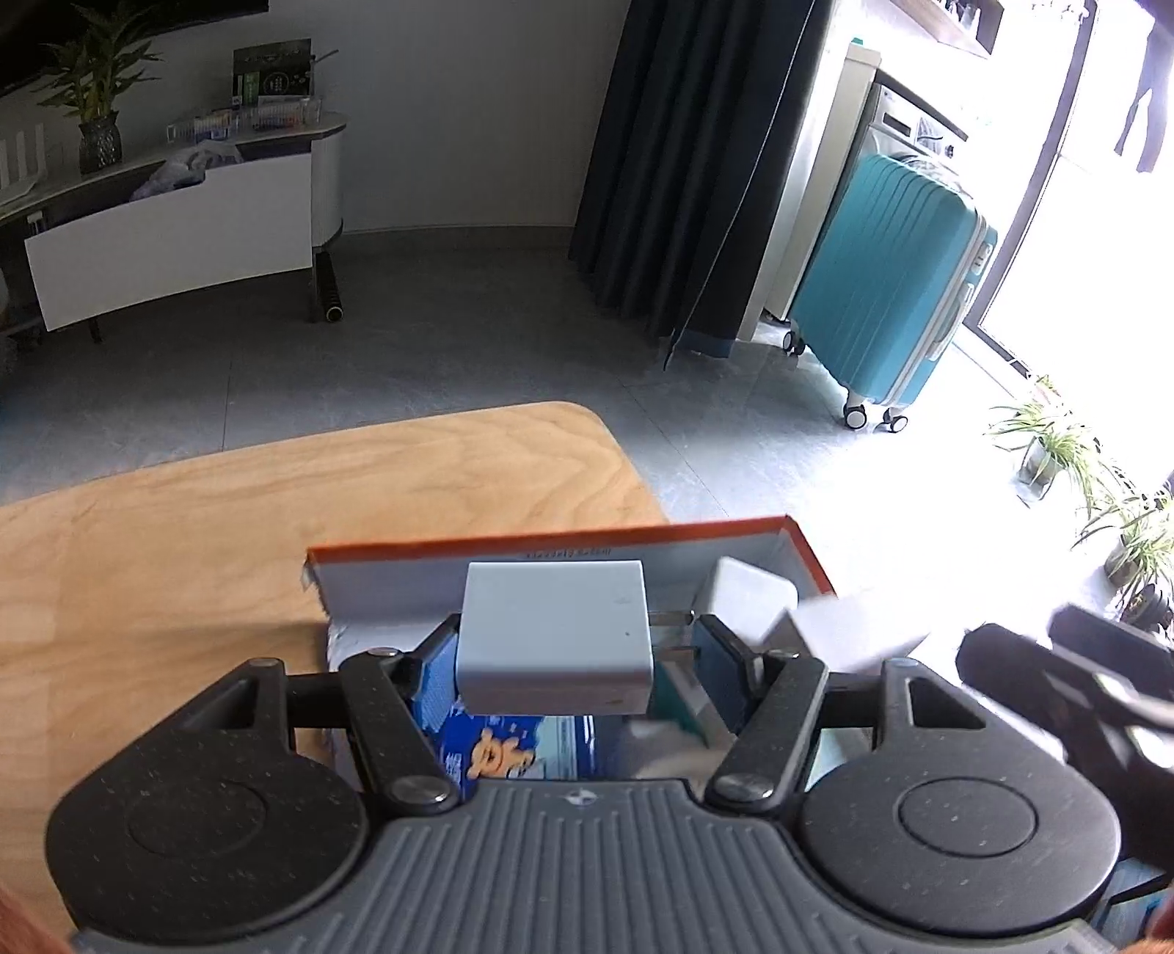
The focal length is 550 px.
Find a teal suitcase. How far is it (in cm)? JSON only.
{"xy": [888, 287], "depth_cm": 102.1}
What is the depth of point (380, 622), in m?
0.231
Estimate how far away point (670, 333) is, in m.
1.213
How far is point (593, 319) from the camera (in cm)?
126.9
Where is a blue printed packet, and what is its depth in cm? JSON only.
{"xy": [500, 749], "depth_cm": 17.4}
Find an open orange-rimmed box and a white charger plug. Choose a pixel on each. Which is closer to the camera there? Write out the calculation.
Open orange-rimmed box: pixel (558, 540), depth ≈ 23.2 cm
White charger plug: pixel (555, 635), depth ≈ 13.1 cm
Comparison: 13.1 < 23.2
Closer: white charger plug
